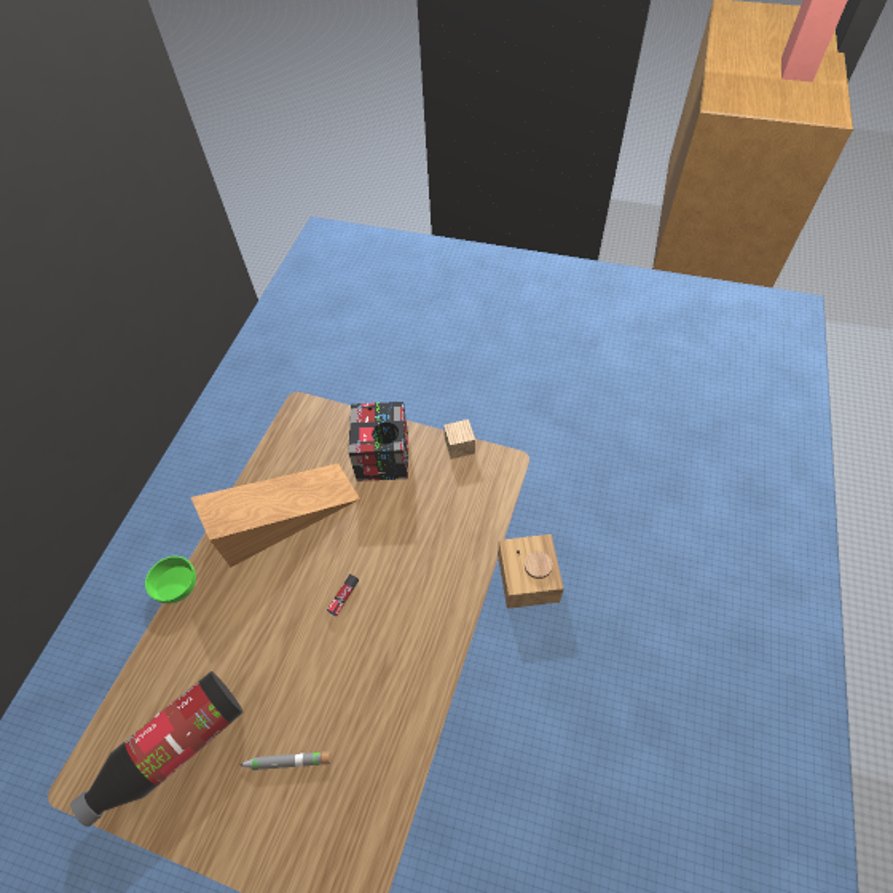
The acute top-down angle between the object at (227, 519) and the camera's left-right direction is 31 degrees.
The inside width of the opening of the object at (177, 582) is 0.05 metres.
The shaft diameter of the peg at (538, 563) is 0.03 metres.
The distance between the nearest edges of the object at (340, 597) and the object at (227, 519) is 0.09 metres.
